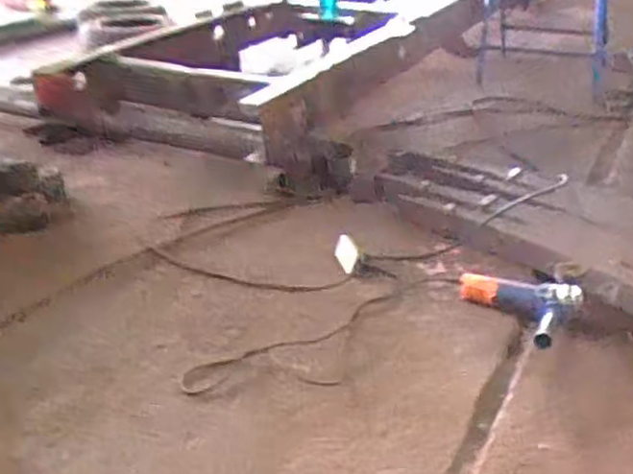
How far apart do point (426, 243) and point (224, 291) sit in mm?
509

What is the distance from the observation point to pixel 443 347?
1395mm

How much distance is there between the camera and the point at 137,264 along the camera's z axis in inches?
66.34

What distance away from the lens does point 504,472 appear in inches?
43.37

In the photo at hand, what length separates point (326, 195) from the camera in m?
2.04

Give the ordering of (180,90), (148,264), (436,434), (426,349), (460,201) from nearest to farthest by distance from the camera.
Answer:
1. (436,434)
2. (426,349)
3. (148,264)
4. (460,201)
5. (180,90)

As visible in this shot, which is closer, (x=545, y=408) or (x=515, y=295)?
(x=545, y=408)

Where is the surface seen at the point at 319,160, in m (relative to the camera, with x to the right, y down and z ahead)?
(0.009, -0.216, 2.002)

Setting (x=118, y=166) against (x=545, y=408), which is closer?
(x=545, y=408)

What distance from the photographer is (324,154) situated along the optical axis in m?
2.00

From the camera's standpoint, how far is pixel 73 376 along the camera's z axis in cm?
137.5

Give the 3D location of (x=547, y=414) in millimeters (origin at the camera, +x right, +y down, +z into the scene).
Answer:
(406, 313, 1219)

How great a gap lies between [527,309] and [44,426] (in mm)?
947

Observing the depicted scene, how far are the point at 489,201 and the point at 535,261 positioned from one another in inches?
10.26

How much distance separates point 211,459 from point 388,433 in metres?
0.29

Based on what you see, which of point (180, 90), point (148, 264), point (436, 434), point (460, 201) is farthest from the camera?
point (180, 90)

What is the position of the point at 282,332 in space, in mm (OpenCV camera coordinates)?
(-68, 194, 1437)

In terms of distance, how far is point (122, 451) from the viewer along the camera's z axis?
1187 millimetres

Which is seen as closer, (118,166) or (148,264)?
(148,264)

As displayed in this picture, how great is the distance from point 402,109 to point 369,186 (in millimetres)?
738

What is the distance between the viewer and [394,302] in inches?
60.36

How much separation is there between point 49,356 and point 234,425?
0.44 metres

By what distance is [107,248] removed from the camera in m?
1.84
